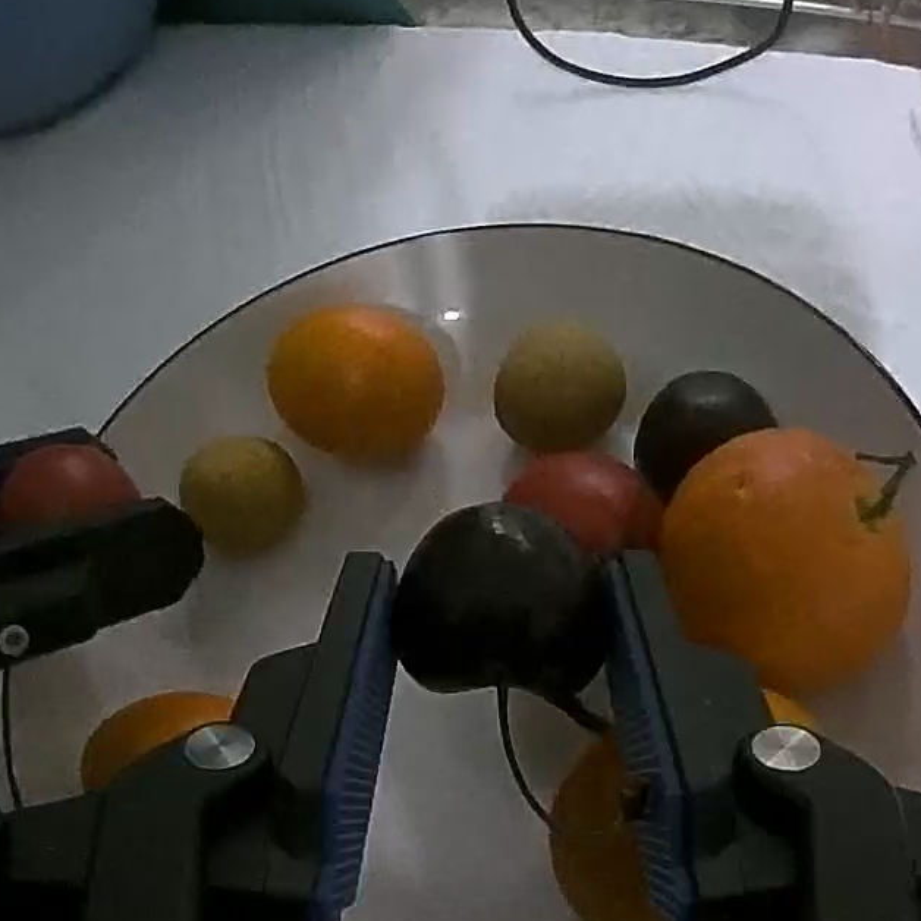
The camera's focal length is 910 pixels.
the large orange located at (349,377)–the small orange located at (154,714) distance ... 76 mm
closest between the small orange located at (154,714) and the large orange located at (349,377) ... the small orange
the large orange located at (349,377) measured width ... 37 mm
camera range to the yellow-green fruit located at (244,490) ... 174 mm
